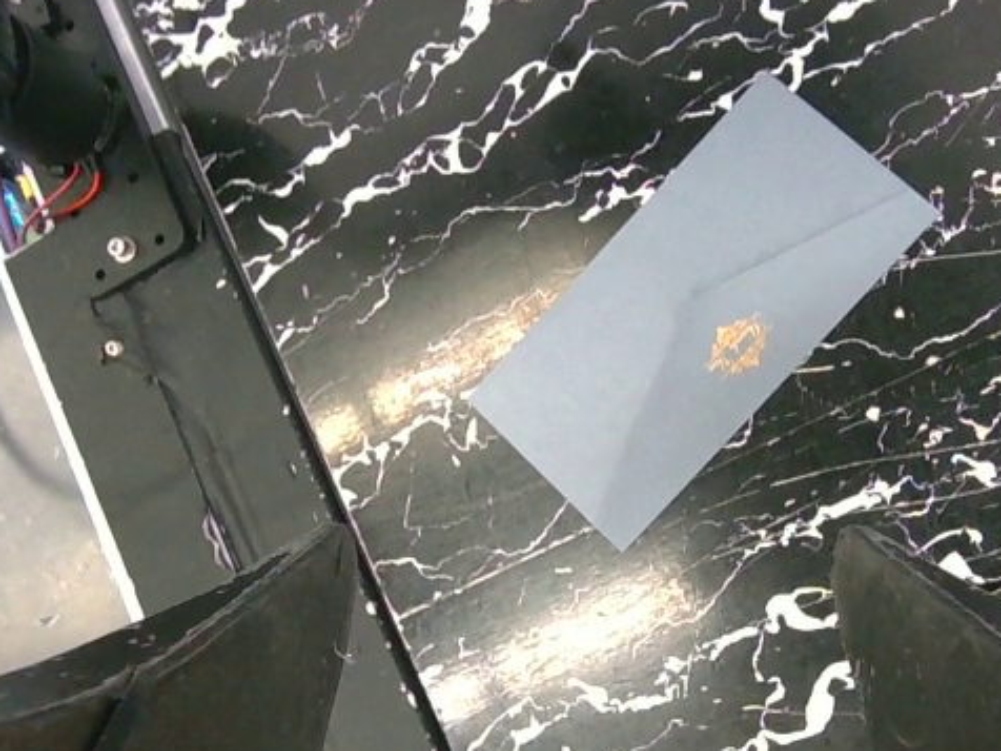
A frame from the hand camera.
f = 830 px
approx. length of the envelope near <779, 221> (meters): 0.22
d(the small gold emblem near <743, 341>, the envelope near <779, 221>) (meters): 0.06
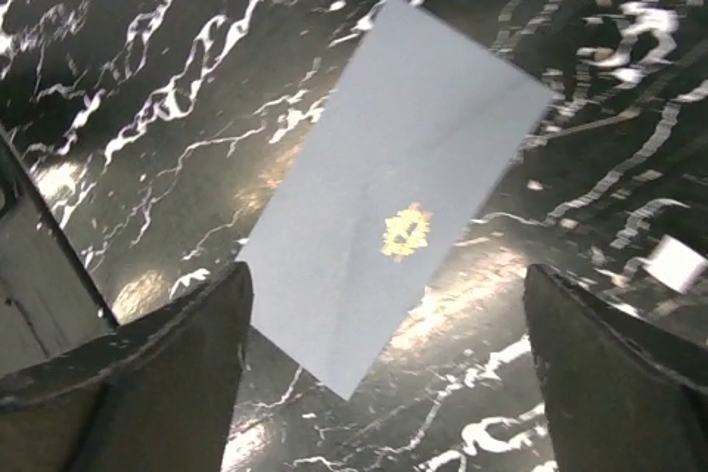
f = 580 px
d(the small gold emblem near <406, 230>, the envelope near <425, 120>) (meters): 0.06
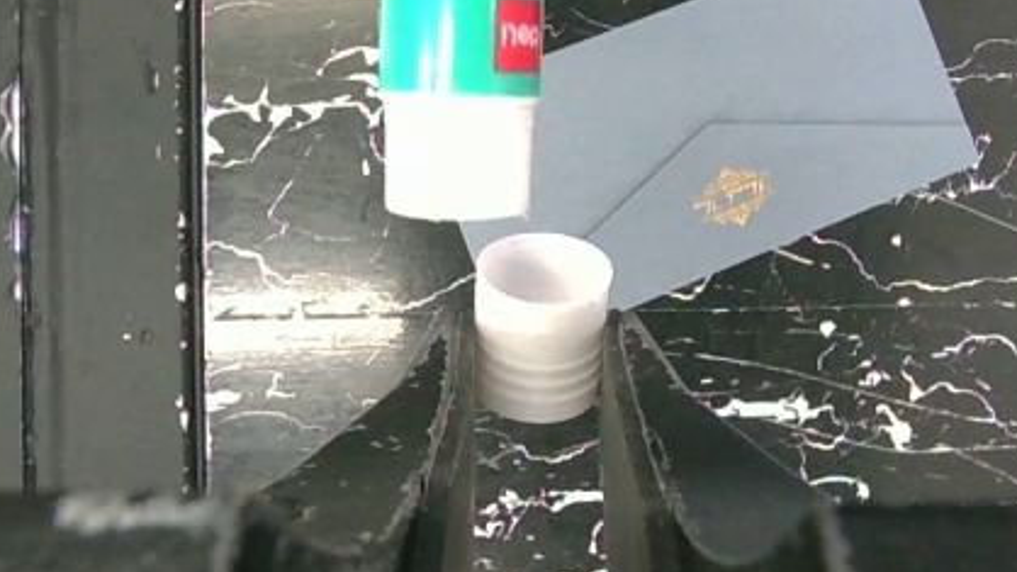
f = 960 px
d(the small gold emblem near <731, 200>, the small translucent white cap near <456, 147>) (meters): 0.30
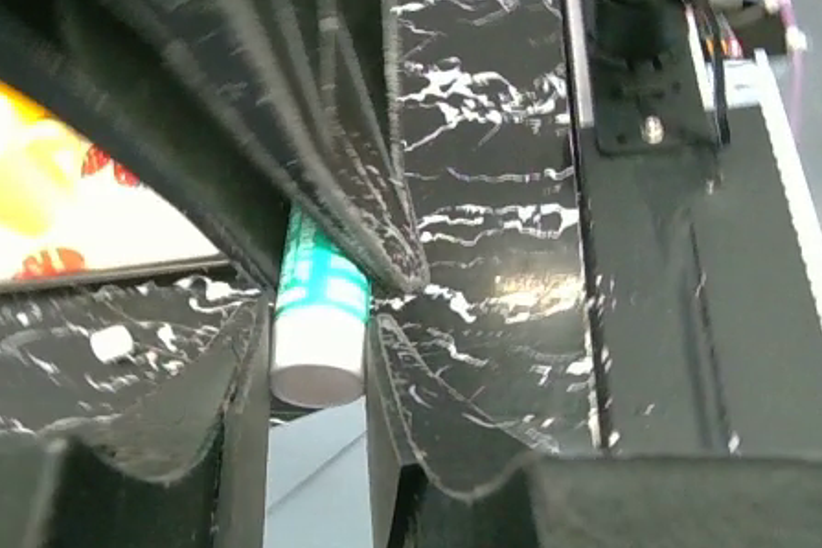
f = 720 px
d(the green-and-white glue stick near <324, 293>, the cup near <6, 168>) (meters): 0.45
